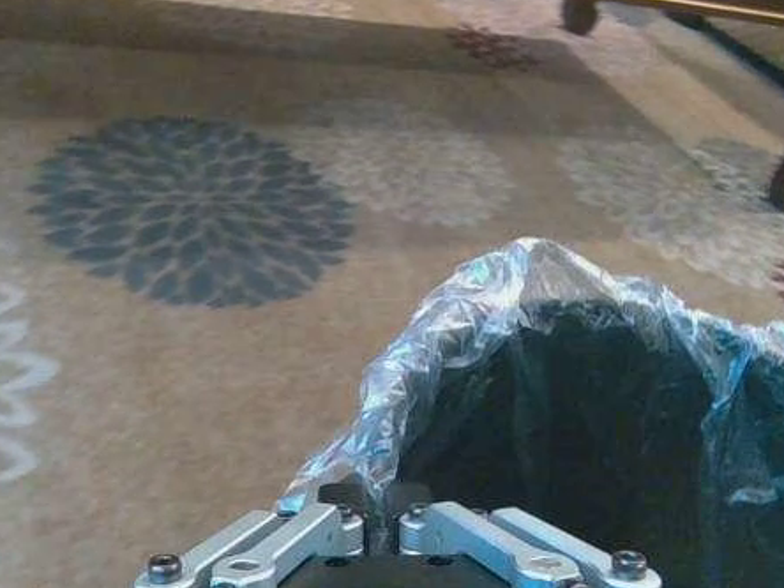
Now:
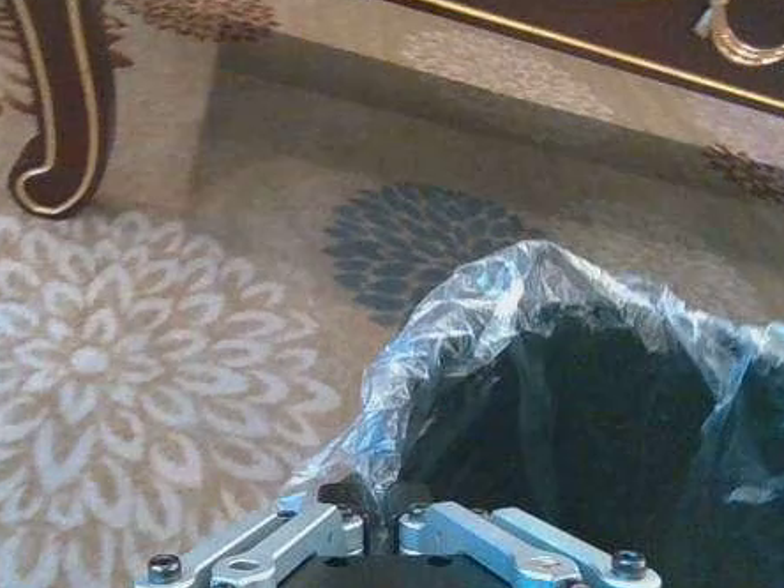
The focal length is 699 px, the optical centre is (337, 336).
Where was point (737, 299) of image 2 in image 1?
[484, 171]
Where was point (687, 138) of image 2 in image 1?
[430, 23]
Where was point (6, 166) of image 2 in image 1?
out of view
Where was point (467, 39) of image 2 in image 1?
out of view
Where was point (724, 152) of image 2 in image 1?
[468, 30]
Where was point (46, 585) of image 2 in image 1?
out of view
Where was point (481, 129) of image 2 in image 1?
[208, 49]
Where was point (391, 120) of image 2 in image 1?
[103, 56]
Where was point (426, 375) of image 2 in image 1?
moved
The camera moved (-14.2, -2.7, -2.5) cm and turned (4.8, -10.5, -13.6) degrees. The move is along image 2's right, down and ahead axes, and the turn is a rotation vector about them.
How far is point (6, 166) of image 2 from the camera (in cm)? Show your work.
Match in image 1: out of view, so can't triangulate
Estimated depth ≈ 77.8 cm
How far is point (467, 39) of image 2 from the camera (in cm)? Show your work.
Match in image 1: out of view, so can't triangulate
Estimated depth ≈ 149.9 cm
